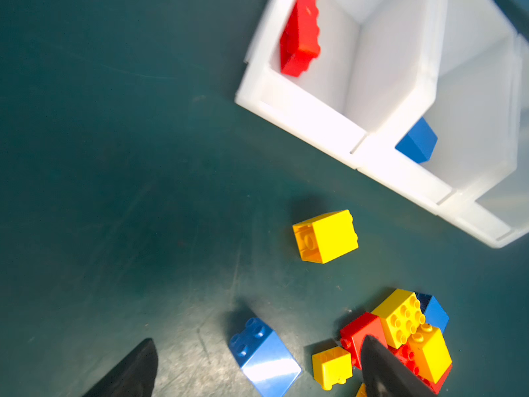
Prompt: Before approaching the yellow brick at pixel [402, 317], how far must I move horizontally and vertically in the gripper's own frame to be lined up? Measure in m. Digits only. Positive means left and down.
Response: (-0.141, +0.103)

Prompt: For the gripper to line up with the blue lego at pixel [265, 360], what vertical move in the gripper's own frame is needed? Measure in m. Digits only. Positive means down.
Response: +0.067

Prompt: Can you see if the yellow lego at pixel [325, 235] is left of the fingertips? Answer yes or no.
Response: No.

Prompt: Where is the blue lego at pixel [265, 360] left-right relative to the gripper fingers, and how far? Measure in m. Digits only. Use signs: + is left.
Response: -0.004

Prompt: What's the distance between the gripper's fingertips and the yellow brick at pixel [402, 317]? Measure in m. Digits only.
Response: 0.195

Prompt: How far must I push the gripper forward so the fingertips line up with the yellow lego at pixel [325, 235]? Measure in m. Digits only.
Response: 0.088

